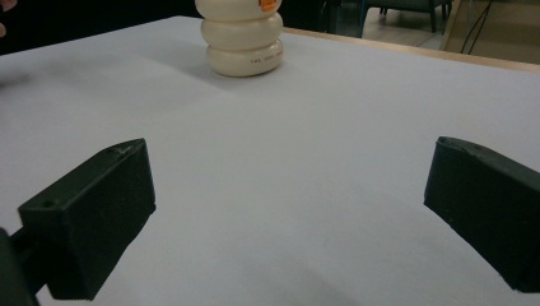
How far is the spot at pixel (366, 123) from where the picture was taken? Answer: 251 millimetres
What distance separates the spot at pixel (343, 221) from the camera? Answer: 166 millimetres
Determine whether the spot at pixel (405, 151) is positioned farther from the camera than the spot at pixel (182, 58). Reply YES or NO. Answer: NO
